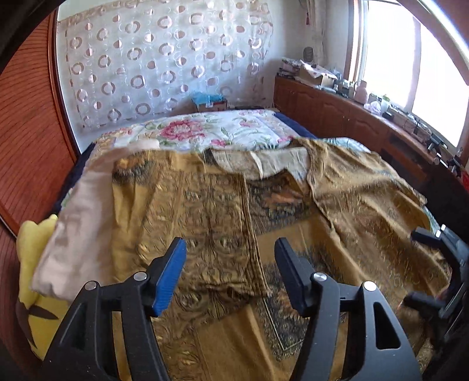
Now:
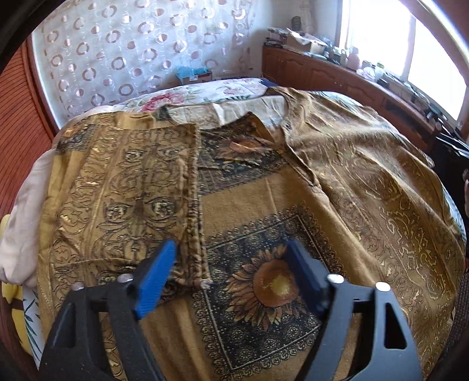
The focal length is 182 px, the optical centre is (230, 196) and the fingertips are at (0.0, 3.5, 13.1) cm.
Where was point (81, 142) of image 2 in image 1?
[142, 177]
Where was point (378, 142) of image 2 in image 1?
[379, 189]
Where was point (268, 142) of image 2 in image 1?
[298, 194]
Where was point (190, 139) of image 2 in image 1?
[239, 187]
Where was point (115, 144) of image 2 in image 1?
[174, 183]
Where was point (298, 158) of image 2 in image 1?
[320, 209]
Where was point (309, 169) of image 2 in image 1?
[328, 218]
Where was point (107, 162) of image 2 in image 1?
[171, 200]
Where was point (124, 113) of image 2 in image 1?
[175, 153]
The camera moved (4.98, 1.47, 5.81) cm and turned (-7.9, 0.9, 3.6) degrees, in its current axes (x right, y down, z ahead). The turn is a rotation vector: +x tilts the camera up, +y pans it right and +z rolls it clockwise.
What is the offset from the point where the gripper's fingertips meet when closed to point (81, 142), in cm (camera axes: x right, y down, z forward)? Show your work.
In image 1: (142, 177)
Lens distortion: too large to triangulate
Estimated depth: about 14.4 cm
Right of the camera: about -16.6 cm
Down from the camera: about -6.1 cm
Offset = (right, down, depth) - fingertips = (-16.6, -6.1, 14.4) - (0.0, 3.5, 13.1) = (-16.6, -9.6, 1.3) cm
If I closed now, would that point be between the fingertips? no
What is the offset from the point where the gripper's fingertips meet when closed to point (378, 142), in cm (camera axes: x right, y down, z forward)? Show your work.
In image 1: (379, 189)
Lens distortion: too large to triangulate
Estimated depth: about 19.1 cm
Right of the camera: about 22.0 cm
Down from the camera: about -8.1 cm
Offset = (right, down, depth) - fingertips = (22.0, -8.1, 19.1) - (0.0, 3.5, 13.1) = (22.0, -11.6, 6.0) cm
If I closed now, would that point be between the fingertips? no
